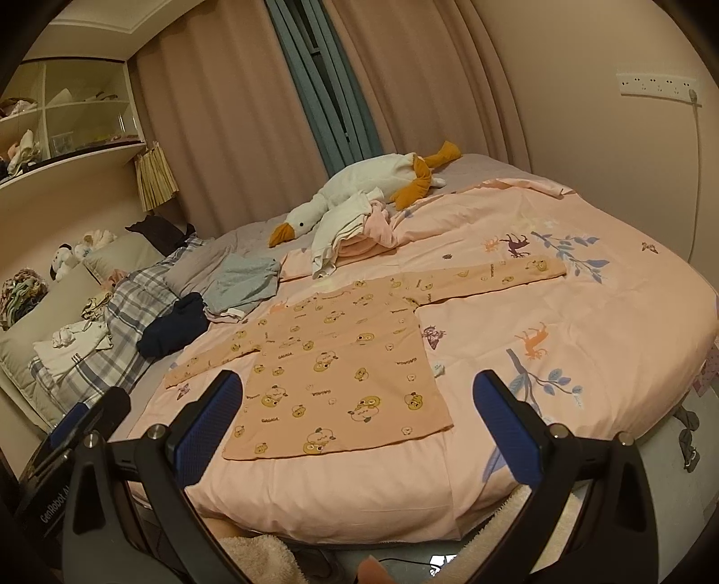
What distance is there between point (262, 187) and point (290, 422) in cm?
156.7

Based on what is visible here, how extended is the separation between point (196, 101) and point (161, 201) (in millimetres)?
705

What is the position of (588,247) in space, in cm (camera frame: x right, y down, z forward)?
(54.4, -11.2, 48.8)

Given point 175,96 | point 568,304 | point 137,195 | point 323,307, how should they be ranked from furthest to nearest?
point 137,195 → point 175,96 → point 323,307 → point 568,304

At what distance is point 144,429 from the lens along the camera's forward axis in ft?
1.514

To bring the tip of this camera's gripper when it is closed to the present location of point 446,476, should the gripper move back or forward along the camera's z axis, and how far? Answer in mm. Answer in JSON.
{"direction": "forward", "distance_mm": 130}

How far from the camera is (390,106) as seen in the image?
1.317 m

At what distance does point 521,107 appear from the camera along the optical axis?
1228mm

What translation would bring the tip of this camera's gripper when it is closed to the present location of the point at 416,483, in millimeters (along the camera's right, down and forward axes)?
(65, 186, 136)

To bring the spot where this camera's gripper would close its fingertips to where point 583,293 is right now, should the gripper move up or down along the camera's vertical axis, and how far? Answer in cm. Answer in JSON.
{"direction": "up", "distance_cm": 3.9}

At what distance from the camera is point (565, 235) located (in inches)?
22.50

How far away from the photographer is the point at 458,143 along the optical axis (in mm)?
1411

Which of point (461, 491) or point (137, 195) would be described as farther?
point (137, 195)

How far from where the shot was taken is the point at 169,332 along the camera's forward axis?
756 mm

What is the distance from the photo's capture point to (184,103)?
1.221m

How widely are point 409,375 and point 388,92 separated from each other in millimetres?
1548

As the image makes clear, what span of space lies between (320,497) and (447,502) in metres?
0.160

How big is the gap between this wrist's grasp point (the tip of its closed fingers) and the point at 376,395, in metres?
0.295

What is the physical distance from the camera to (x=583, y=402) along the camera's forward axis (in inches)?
9.73

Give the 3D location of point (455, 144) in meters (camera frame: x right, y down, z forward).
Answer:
(0.572, -0.898, 1.416)

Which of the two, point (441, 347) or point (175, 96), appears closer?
point (441, 347)

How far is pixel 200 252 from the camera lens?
114.2cm

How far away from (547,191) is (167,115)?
2.200m

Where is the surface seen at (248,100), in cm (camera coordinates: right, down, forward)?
(-69.4, -119.8, 129.1)

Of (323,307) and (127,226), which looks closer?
(323,307)

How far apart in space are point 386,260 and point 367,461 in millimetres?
599

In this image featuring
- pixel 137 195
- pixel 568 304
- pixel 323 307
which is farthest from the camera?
pixel 137 195
